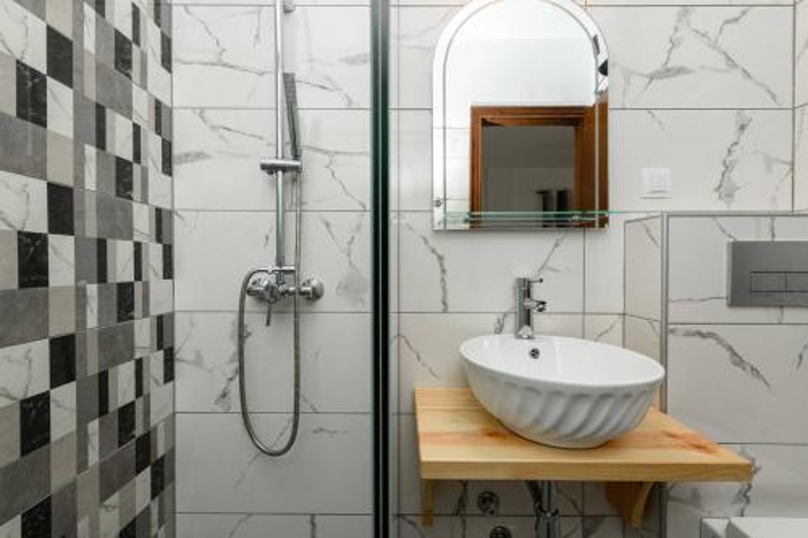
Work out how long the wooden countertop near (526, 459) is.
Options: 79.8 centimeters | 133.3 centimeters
79.8 centimeters
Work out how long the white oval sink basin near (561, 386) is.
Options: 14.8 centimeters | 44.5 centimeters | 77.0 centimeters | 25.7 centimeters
44.5 centimeters
